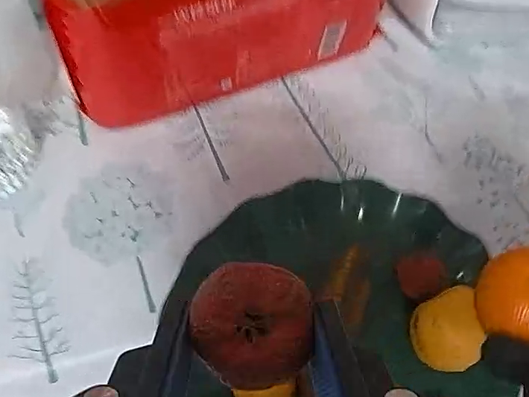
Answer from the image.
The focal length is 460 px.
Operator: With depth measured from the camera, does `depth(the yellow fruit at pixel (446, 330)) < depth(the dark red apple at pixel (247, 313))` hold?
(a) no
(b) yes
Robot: (a) no
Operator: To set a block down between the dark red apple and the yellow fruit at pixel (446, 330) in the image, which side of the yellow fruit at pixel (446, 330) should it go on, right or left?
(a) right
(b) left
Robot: (b) left
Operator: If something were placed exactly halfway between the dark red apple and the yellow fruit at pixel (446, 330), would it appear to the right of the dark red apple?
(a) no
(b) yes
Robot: (b) yes
